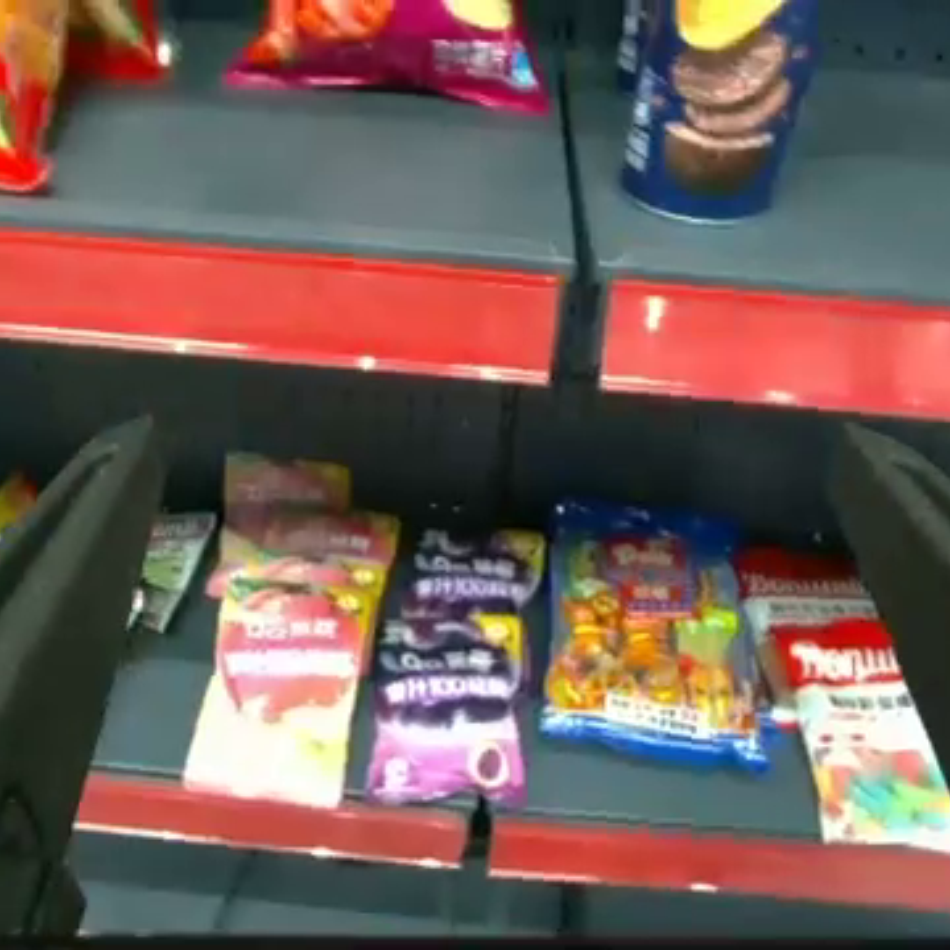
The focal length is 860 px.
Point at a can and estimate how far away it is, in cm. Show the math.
Location: (729, 48)
Edge pixels: (635, 94), (794, 116)
Size in pixels = √((794 - 635)² + (116 - 94)²) = 161 px
True size ≈ 6.2 cm
Depth = focal length × true size / size in pixels = 860 × 6.2 / 161 = 33.1 cm
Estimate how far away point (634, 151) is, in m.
0.355
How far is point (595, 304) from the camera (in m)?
0.317
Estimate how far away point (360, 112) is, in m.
0.432
